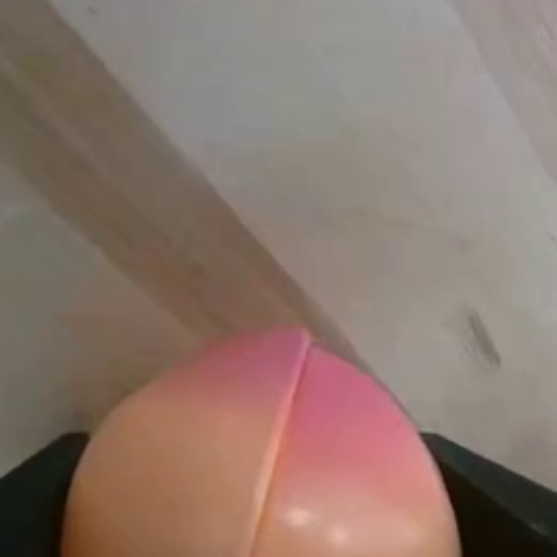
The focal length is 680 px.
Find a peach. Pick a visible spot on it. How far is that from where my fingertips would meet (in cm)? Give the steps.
Where the fingertips would meet: pixel (254, 465), depth ≈ 10.9 cm
Peach: pixel (264, 528), depth ≈ 8.0 cm
Forward = object depth - fingertip depth = 8.0 - 10.9 = -2.9 cm
Right of the fingertips ≈ -0.2 cm
Down from the fingertips ≈ 0.2 cm
Distance = √(forward² + right² + down²) = √((-2.9)² + (-0.2)² + 0.2²) = 2.9 cm
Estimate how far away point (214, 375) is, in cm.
9.5
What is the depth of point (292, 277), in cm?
11.7
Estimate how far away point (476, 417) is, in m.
0.135
